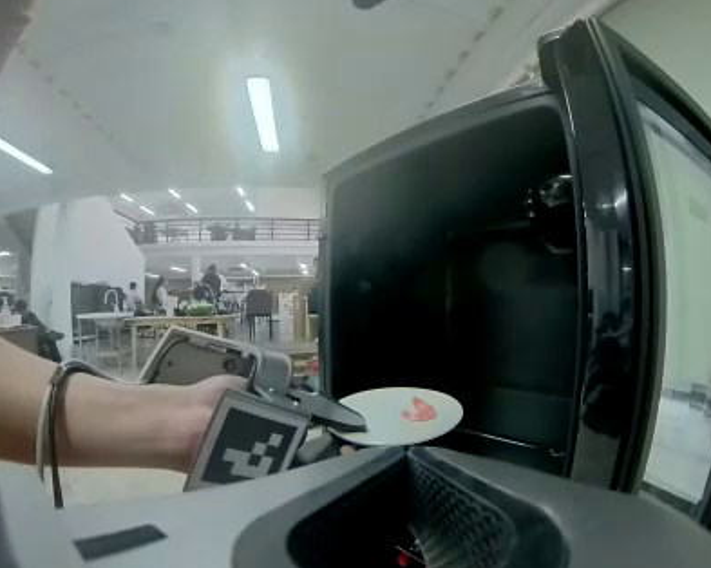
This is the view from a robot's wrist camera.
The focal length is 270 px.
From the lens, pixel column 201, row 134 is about 283.9 cm away.
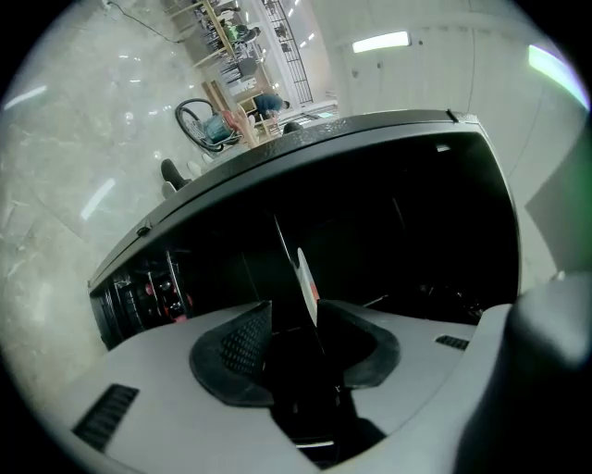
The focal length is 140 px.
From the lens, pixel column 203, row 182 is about 10.6 cm away.
